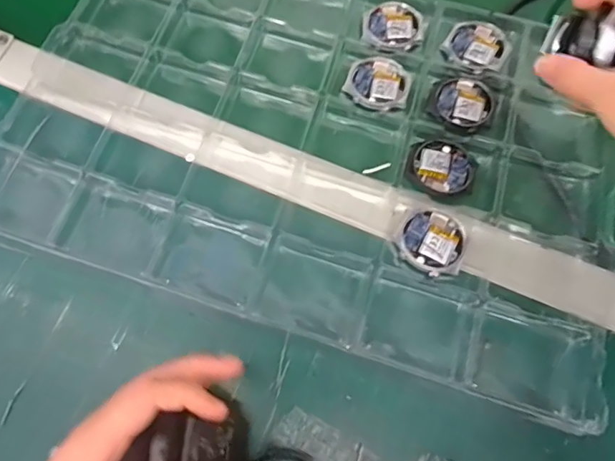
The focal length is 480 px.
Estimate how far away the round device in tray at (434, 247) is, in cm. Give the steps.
Endpoints: (393, 242), (465, 241)
True size ~ 5.1 cm
Apparent size = sqrt((465 - 393)**2 + (242 - 241)**2) = 72 px
Depth = focal length * true size / apparent size = 480 * 5.1 / 72 = 34.0 cm
